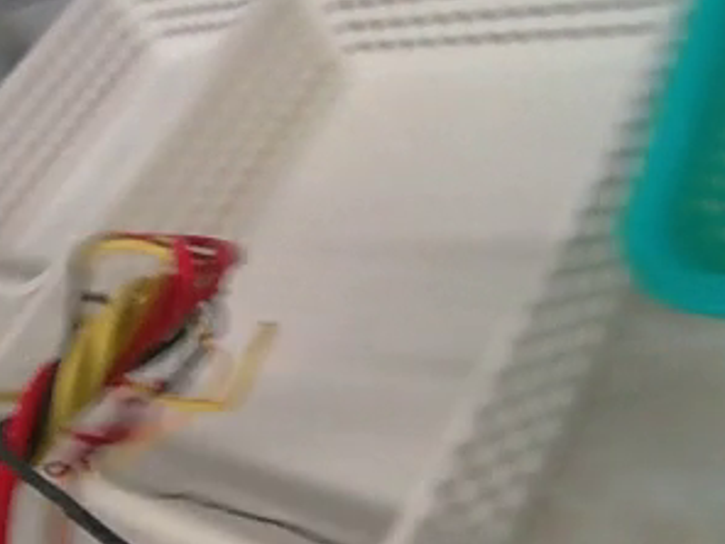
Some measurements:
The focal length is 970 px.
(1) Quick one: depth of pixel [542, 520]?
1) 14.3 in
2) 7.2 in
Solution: 1
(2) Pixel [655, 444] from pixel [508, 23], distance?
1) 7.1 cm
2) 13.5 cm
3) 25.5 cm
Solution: 3
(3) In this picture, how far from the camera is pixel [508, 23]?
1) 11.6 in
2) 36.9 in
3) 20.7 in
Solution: 3
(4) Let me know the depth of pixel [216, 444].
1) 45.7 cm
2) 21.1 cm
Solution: 1
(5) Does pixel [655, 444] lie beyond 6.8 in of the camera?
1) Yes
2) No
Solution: 1
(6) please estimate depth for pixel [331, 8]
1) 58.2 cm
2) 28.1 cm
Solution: 1
